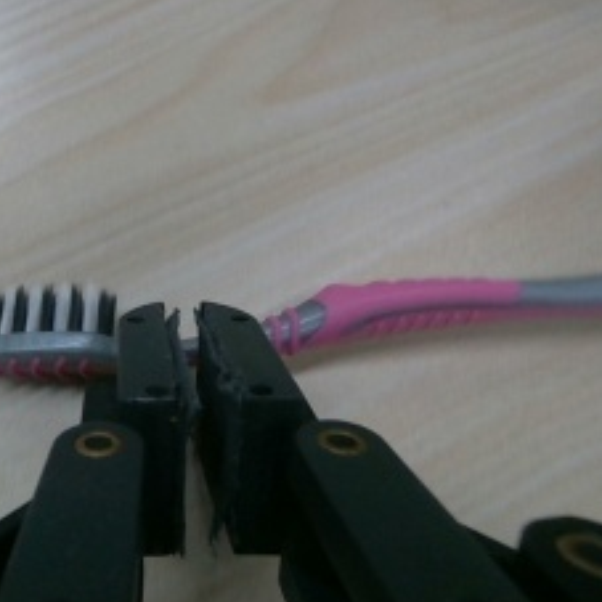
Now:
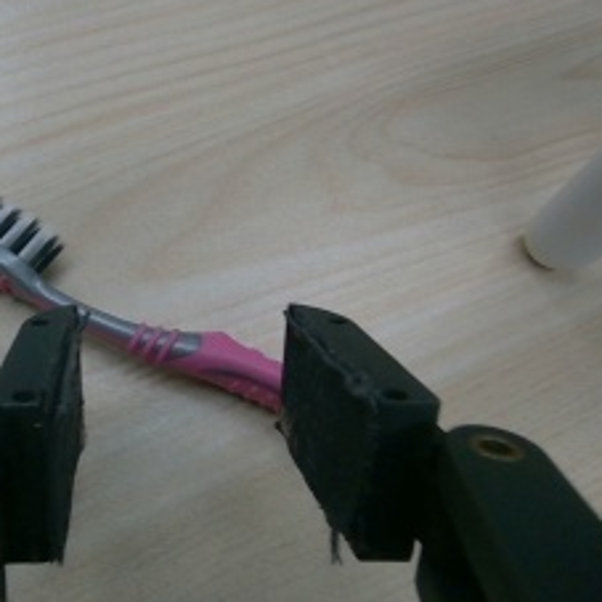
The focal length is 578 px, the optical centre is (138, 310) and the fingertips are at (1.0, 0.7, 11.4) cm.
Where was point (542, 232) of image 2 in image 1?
out of view
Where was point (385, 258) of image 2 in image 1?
[511, 55]
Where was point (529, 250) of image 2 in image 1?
out of view
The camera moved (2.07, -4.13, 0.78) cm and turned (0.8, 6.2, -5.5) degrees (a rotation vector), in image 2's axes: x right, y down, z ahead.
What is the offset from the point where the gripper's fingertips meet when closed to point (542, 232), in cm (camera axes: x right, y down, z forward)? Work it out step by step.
Same point in image 1: out of view, so can't triangulate
Depth by eye ≈ 14.3 cm
Right of the camera = (x − centre x) × depth / focal length = (542 − 138) × 14.3 / 578 = 10.0 cm
Down from the camera = (y − centre y) × depth / focal length = (232 − 310) × 14.3 / 578 = -1.9 cm
Offset = (right, down, depth) − fingertips = (10.0, -1.9, 14.3) − (1.0, 0.7, 11.4) = (9.0, -2.6, 2.9) cm
Between the fingers? no
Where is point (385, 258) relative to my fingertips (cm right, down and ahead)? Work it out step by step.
Same point in image 1: (511, 55)
Lens distortion: small
With the camera's turn undone = (511, 55) rotated by (-0.8, -6.2, 5.5) degrees = (446, 111)
Disparity in y = 111 − 258 = -147 px
Pixels from centre = 111 − 310 = -199 px
Depth = (focal length × move down − pixels from centre × move ahead) / disparity = (578 × (-4.13) − (-199) × 0.78) / (-147) = (-2387.14 − (-155.22)) / (-147) = -2231.92 / (-147) = 15.2 cm
Right of the camera = (x − centre x) × depth / focal length = (385 − 138) × 15.2 / 578 = 6.5 cm
Down from the camera = (y − centre y) × depth / focal length = (258 − 310) × 15.2 / 578 = -1.4 cm
Offset = (right, down, depth) − fingertips = (6.5, -1.4, 15.2) − (1.0, 0.7, 11.4) = (5.5, -2.1, 3.8) cm
Between the fingers? no
